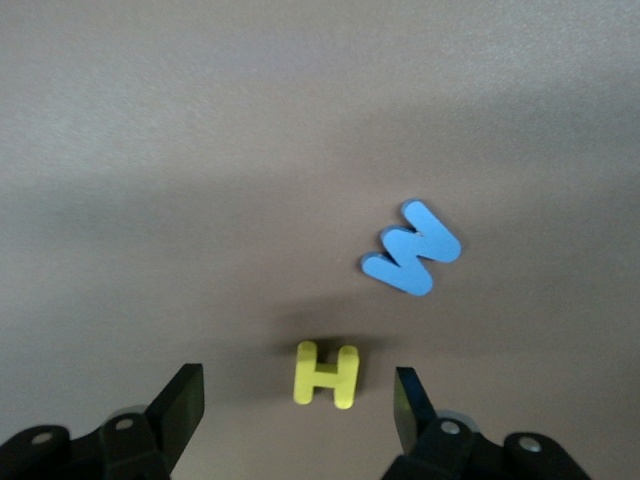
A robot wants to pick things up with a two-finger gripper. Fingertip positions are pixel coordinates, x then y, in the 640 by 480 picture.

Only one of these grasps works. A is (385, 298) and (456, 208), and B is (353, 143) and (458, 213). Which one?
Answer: A

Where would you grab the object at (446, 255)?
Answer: [[362, 215], [459, 281]]

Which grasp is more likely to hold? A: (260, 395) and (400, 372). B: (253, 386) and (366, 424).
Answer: A

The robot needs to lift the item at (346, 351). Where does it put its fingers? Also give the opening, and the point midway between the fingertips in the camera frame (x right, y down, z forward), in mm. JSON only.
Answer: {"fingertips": [[274, 364], [377, 376]], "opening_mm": 52, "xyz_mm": [1, 62, 191]}

